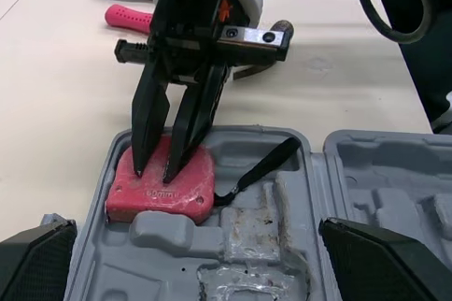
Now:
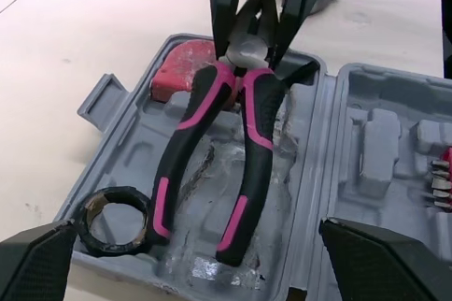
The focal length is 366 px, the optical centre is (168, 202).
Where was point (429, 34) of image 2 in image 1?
[387, 67]
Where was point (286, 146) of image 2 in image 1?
[291, 262]
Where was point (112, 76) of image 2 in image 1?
[54, 215]
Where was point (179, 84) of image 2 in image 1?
[141, 203]
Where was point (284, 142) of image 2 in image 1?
[287, 257]
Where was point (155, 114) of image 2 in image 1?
[119, 244]
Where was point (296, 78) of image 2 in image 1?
[275, 160]
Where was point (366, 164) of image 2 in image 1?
hidden
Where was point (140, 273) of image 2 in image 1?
out of view
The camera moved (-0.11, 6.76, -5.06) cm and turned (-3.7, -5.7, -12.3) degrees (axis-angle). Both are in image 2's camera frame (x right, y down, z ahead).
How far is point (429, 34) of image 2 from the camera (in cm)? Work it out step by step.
Same point in image 1: (387, 67)
Lens distortion: too large to triangulate
Depth ≈ 33.4 cm
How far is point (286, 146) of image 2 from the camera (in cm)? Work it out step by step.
Same point in image 1: (291, 262)
Lens distortion: small
Corrected for the turn = (291, 262) rotated by (3.7, 5.7, 12.3) degrees = (317, 269)
Shift in y = 269 - 146 = 123 px
Pixels from centre = 269 - 202 = 67 px
Depth = (focal length * move down - pixels from centre * move ahead) / shift = (366 * 6.76 - 67 * (-5.06)) / 123 = (2474.16 - (-339.02)) / 123 = 2813.18 / 123 = 22.9 cm
